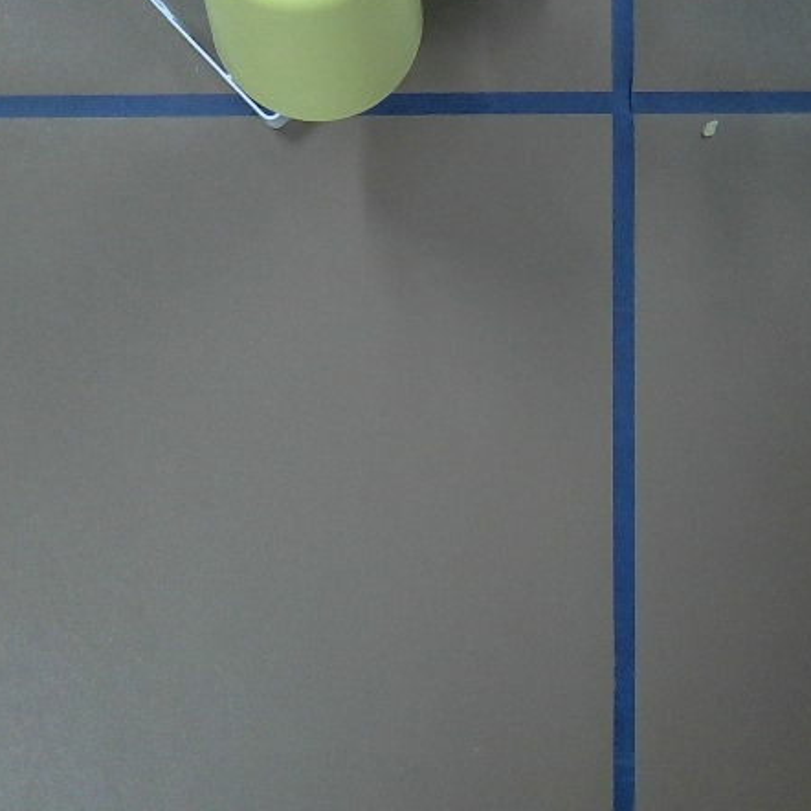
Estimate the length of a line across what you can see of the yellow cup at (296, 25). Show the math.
Real size: about 6.8 cm
Edges: (211, 25), (421, 25)
Apparent size = 421 - 211 = 210 px
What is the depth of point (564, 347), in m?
0.389
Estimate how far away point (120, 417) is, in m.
0.389
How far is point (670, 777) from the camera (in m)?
0.395
